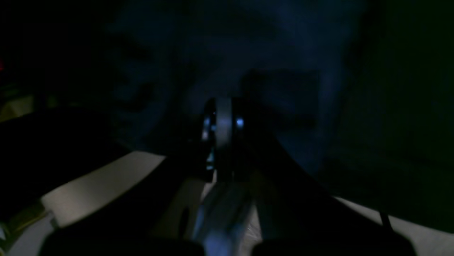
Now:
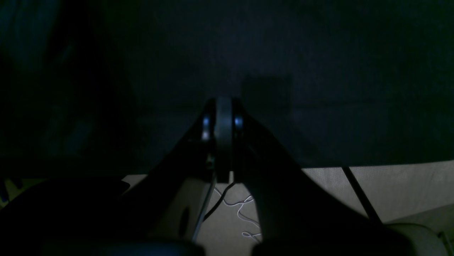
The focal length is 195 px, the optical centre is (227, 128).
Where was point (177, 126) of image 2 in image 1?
[328, 130]
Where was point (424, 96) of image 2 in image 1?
out of view
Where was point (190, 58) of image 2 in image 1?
[415, 59]
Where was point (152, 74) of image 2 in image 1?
[342, 59]
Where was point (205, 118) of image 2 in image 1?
on the gripper
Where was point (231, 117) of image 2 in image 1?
on the gripper
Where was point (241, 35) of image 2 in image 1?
out of view
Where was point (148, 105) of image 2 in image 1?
[307, 93]
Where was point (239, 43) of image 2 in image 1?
out of view
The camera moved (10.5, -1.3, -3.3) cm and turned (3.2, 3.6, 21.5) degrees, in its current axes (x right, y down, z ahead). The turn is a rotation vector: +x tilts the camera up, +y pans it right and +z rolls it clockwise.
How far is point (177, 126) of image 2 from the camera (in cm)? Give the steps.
In image 1: (328, 130)
Lens distortion: small
With the camera's turn undone = (328, 130) rotated by (-3.2, -3.6, -21.5) degrees = (309, 107)
Disparity in x = 309 - 177 = 132 px
Pixels from centre = 309 - 227 = 82 px
Depth = (focal length * move right - pixels from centre * move ahead) / disparity = (195 * 10.5 - 82 * (-3.3)) / 132 = (2047.5 - (-270.6)) / 132 = 2318.1 / 132 = 17.6 cm
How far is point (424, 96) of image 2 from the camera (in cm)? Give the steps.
In image 1: out of view, so can't triangulate
Estimated depth: about 13.3 cm
